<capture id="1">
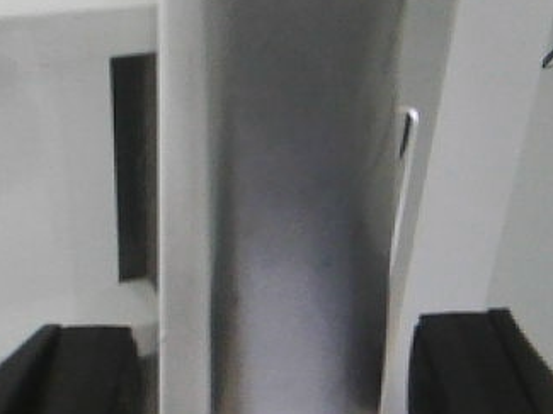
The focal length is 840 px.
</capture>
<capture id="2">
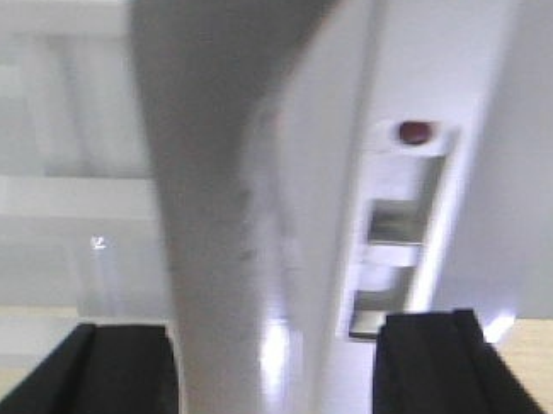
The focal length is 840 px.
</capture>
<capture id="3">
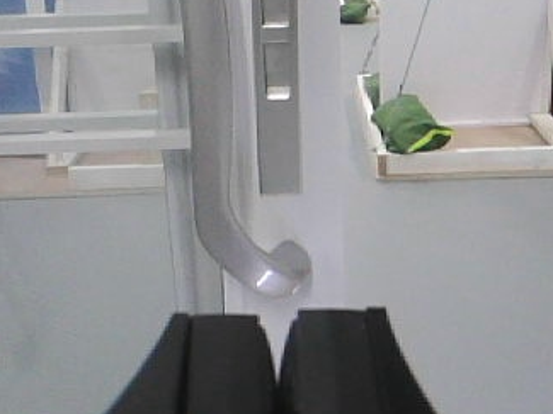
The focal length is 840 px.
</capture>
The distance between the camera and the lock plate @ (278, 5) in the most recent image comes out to 0.482 metres.
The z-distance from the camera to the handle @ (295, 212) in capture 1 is 0.124 metres.
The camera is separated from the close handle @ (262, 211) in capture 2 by 0.137 metres.
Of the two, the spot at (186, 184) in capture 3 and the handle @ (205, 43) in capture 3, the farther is the spot at (186, 184) in capture 3.
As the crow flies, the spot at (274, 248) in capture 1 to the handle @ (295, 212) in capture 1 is 0.006 metres.
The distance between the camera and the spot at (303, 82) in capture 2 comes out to 0.192 metres.
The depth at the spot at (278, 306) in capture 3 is 0.549 metres.
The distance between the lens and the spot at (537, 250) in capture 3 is 2.285 metres.
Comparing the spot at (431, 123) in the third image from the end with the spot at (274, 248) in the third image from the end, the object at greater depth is the spot at (431, 123) in the third image from the end.
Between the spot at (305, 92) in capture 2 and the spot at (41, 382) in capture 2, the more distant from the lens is the spot at (305, 92) in capture 2.
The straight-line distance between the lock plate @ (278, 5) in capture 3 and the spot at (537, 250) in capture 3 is 1.949 metres.
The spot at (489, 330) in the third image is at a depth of 1.909 metres.
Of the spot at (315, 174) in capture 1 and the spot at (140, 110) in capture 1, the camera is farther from the spot at (140, 110) in capture 1.
